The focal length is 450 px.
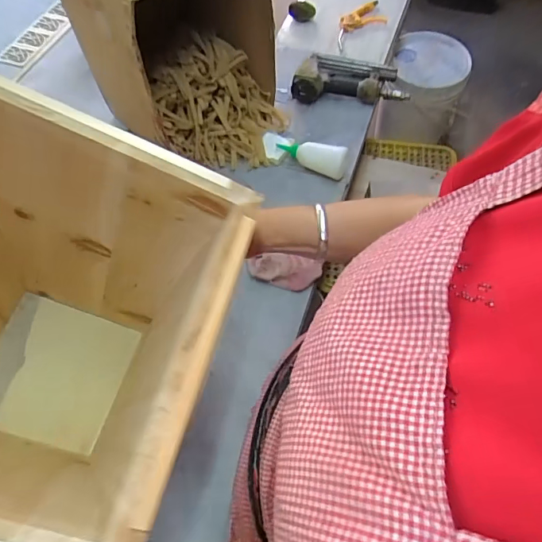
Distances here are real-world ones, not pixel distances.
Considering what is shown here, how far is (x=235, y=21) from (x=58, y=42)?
579 mm

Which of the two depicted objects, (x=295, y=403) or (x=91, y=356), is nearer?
(x=295, y=403)

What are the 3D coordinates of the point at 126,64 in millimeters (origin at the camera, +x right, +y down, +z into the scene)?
(-239, -342, 736)

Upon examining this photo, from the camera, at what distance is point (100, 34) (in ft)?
2.42

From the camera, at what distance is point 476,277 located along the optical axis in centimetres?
23.1

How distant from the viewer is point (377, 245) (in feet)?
1.04

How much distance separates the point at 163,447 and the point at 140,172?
0.629 ft

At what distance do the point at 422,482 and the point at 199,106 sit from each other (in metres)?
0.86

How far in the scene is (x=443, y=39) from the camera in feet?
4.90

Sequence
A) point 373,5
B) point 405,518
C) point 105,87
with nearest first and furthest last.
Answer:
point 405,518, point 105,87, point 373,5

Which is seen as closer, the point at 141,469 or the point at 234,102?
the point at 141,469

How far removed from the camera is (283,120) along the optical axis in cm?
95.8

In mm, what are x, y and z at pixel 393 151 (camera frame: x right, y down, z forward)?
(387, -378, 1398)

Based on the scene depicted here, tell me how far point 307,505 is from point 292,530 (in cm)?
1.6

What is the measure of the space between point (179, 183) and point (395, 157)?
118.1cm

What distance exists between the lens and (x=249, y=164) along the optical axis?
2.999 ft

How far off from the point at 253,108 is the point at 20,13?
93.8 centimetres

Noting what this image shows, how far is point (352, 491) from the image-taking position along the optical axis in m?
0.22

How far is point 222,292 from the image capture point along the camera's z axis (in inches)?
12.27

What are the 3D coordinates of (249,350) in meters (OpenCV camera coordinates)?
(-0.036, 0.130, 0.769)

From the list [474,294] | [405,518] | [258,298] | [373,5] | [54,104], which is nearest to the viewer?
[405,518]

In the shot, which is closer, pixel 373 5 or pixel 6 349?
pixel 6 349

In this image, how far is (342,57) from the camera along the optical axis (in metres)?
1.06
